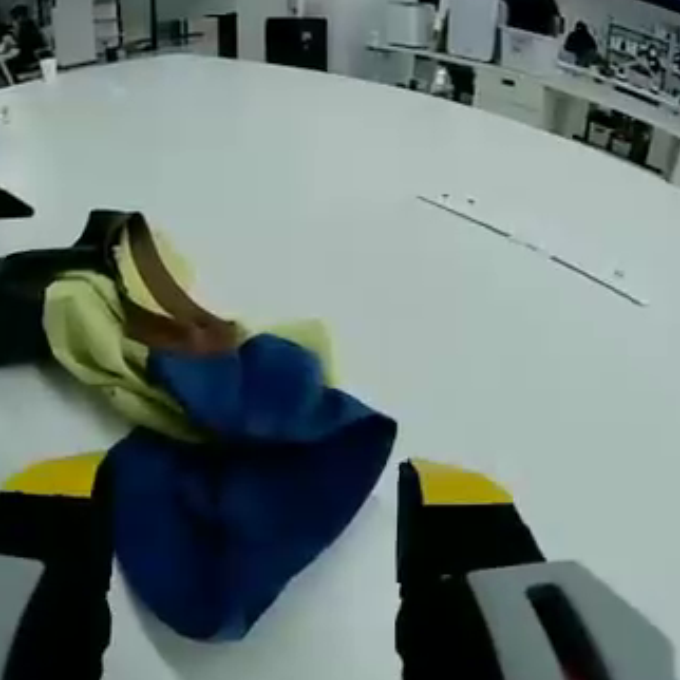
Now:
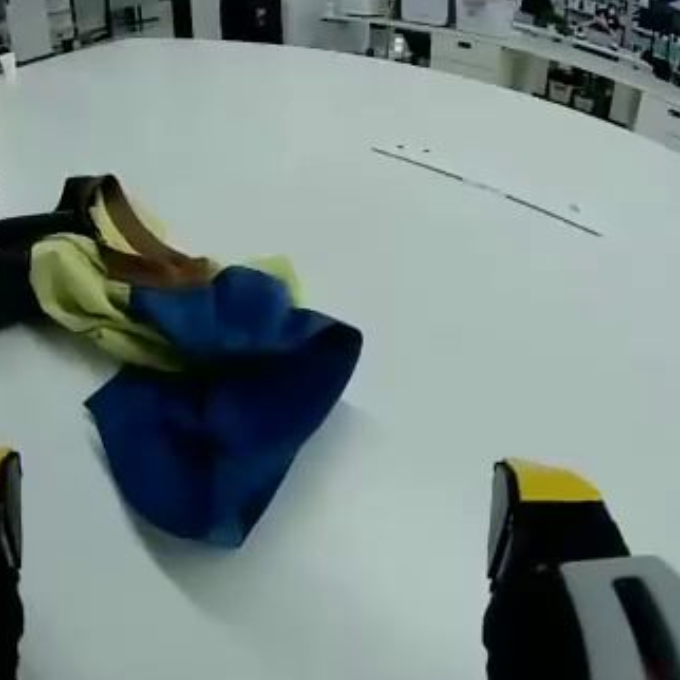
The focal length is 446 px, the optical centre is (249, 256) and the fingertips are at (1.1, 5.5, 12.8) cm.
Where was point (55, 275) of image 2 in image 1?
[70, 323]
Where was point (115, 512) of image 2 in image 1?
[117, 587]
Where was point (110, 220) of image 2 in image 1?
[134, 265]
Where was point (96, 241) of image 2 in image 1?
[116, 286]
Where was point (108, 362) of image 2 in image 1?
[120, 420]
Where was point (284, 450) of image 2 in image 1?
[302, 550]
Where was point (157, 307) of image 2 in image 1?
[176, 375]
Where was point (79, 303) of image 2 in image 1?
[92, 356]
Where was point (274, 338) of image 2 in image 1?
[303, 424]
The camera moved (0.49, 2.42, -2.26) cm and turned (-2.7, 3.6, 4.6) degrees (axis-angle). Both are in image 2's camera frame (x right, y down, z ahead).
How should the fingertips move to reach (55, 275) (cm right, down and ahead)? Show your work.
Same point in image 1: (70, 323)
Lens distortion: too large to triangulate
Estimated depth ≈ 26.7 cm
Right of the camera ≈ -12.4 cm
Down from the camera ≈ 1.2 cm
Offset = (right, down, depth) − fingertips = (-12.4, 1.2, 26.7) − (1.1, 5.5, 12.8) = (-13.5, -4.3, 13.9) cm
If I closed now, would that point be between the fingertips? no
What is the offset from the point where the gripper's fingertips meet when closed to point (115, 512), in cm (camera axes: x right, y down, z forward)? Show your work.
Same point in image 1: (117, 587)
Lens distortion: too large to triangulate
Estimated depth ≈ 18.0 cm
Right of the camera ≈ -6.4 cm
Down from the camera ≈ 12.1 cm
Offset = (right, down, depth) − fingertips = (-6.4, 12.1, 18.0) − (1.1, 5.5, 12.8) = (-7.5, 6.6, 5.2) cm
If I closed now, would that point be between the fingertips? no
